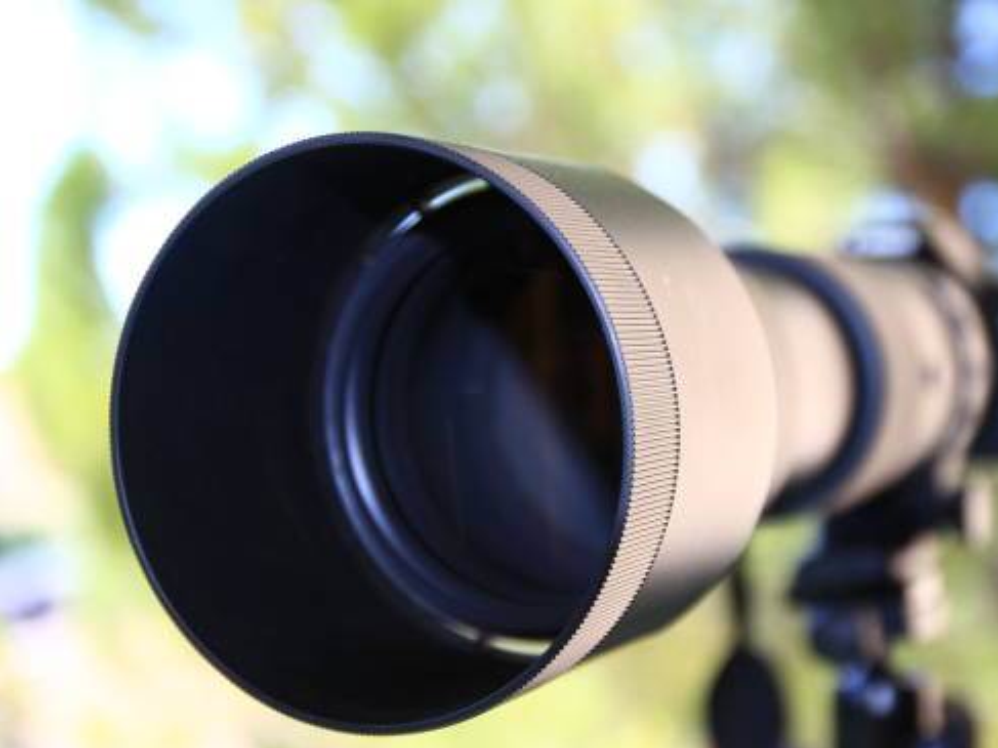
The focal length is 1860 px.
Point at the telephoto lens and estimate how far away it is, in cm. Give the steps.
Pixel: (492, 417)
Endpoints: (117, 466), (984, 355)
Apparent size = √((984 - 117)² + (466 - 355)²) = 874 px
Physical size ≈ 21.0 cm
Distance from the camera = focal length · physical size / apparent size = 1860 · 21.0 / 874 = 44.7 cm
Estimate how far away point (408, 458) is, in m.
0.47
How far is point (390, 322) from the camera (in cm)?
45.9
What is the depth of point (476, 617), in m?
0.45
